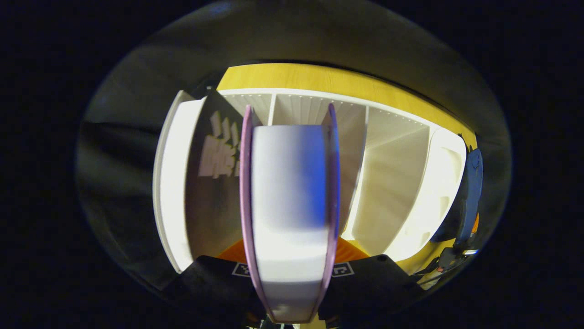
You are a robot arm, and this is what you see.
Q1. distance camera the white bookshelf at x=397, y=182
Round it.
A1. 17 centimetres

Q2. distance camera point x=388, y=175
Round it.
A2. 20 centimetres

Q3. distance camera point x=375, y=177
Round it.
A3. 24 centimetres

